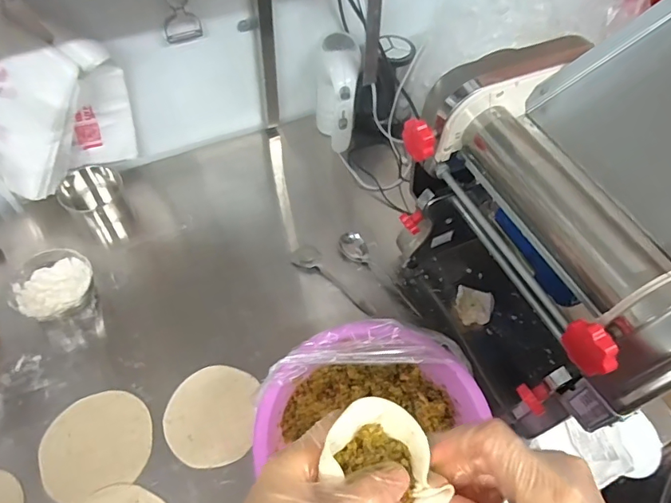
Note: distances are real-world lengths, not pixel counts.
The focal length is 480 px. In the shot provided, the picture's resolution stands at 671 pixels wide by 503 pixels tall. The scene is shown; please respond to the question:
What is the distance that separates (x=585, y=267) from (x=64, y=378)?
0.661 m

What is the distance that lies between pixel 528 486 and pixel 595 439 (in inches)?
19.52

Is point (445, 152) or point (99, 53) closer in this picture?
point (445, 152)

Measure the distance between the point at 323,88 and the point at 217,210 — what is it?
361 mm

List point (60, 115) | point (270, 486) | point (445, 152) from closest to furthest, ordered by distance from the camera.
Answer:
point (270, 486)
point (445, 152)
point (60, 115)

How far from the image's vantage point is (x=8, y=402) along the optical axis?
0.640 meters

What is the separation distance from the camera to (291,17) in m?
0.829

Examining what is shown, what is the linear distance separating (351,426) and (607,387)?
0.290 m

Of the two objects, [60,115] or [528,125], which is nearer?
[528,125]

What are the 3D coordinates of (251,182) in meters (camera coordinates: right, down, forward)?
(-0.182, -0.149, 1.053)

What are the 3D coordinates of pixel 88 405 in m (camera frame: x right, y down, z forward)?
(-0.327, 0.205, 0.645)

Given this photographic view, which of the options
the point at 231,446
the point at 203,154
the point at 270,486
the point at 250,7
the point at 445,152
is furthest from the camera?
the point at 203,154

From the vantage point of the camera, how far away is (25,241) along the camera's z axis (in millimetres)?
844

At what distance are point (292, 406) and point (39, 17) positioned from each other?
1.967 feet

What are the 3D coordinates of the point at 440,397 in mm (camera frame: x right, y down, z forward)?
(133, 184, 609)

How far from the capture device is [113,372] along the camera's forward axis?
0.677 m

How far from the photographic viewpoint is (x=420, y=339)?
60.5cm

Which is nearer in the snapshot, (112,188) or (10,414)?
(10,414)

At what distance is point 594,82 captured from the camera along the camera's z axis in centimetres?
56.9

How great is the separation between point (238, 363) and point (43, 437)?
25.8 cm

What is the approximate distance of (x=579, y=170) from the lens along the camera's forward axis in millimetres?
513

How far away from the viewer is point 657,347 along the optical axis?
0.377 meters

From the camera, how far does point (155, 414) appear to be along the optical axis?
0.644 metres
